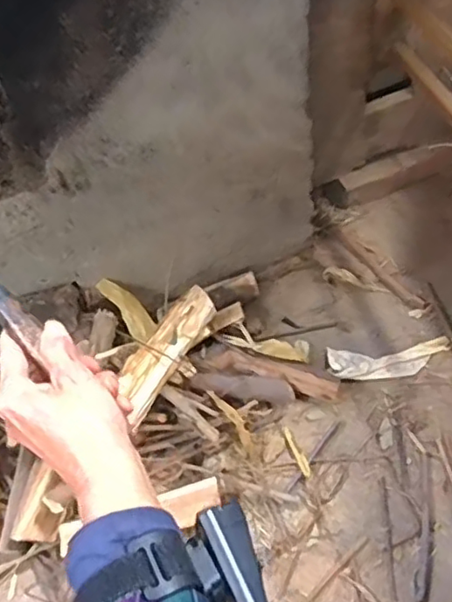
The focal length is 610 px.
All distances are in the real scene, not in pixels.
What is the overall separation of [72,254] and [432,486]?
56.3 centimetres

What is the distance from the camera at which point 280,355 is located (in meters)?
0.85

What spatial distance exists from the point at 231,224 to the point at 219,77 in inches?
9.85

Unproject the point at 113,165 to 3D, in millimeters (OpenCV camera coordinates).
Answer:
(-126, -154, 701)

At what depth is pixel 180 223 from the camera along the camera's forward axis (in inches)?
32.79

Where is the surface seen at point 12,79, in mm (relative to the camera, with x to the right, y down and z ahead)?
(-198, -209, 585)

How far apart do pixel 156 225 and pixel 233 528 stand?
1.664 ft

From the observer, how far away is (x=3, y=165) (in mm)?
710

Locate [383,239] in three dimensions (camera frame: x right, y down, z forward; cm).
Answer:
(26.7, -10.4, 101.3)

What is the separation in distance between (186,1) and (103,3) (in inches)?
3.13

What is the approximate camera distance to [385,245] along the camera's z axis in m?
1.01

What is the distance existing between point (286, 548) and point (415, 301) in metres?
0.41

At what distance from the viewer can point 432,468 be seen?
822 mm

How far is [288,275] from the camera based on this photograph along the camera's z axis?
38.66 inches

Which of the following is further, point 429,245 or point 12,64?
point 429,245

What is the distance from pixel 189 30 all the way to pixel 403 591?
68.8cm

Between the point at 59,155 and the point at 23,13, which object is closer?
the point at 23,13

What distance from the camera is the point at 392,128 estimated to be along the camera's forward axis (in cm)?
95.4

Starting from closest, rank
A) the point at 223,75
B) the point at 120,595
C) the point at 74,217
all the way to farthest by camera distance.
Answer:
the point at 120,595 < the point at 223,75 < the point at 74,217

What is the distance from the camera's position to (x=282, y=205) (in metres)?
0.87

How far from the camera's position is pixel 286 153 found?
786 mm

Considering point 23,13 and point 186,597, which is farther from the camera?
point 23,13

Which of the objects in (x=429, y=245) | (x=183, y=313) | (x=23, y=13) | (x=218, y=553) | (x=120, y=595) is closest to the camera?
(x=120, y=595)
